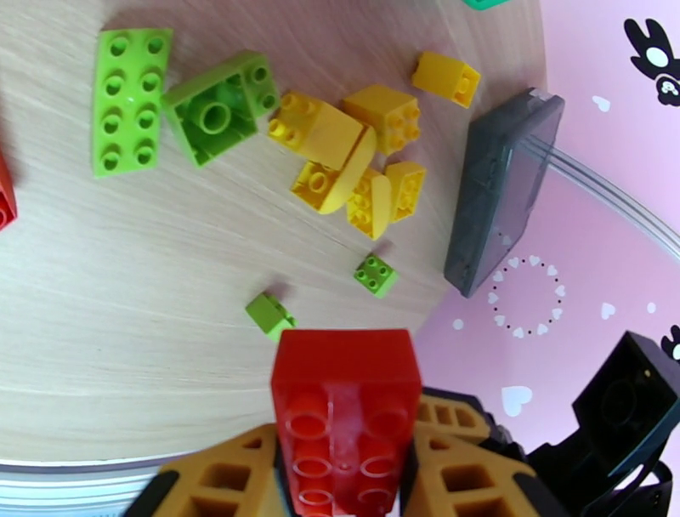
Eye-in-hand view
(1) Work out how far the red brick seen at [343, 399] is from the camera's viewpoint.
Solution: 7.0 centimetres.
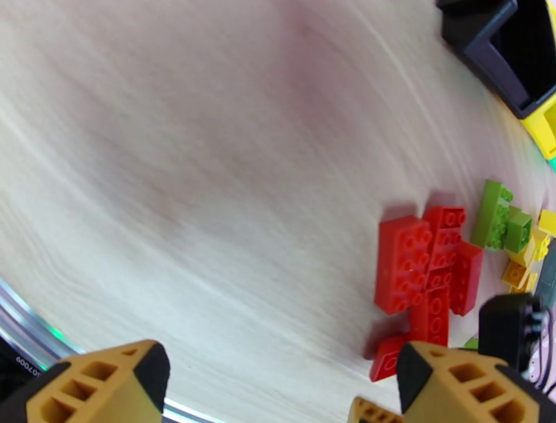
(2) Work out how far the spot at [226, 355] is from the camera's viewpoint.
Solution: 17.2 centimetres.
